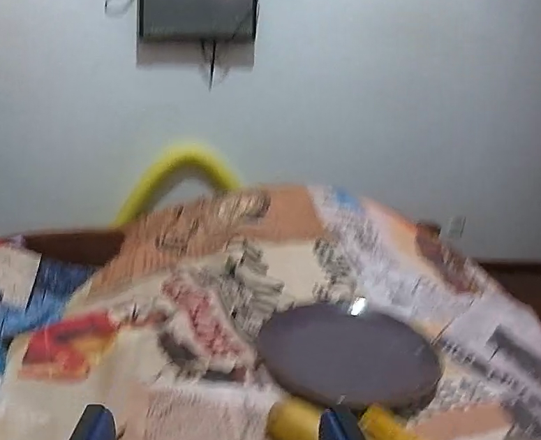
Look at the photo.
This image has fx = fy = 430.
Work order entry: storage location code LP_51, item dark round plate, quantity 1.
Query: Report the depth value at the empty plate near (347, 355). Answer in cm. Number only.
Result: 43
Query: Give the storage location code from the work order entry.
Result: The storage location code is LP_51.
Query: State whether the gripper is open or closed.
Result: The gripper looks open, with its two dark fingertips apart.
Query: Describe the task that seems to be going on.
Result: The gripper seems to be reaching towards the things on the covered table, but the exact task isn't clear.
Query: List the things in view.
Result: Dark round plate, yellow objects, printed covering, yellow arch, wall, dark wall-mounted box, hanging cables
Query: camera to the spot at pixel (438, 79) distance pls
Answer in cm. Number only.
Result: 167
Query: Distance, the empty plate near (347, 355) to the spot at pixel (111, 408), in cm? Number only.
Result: 24
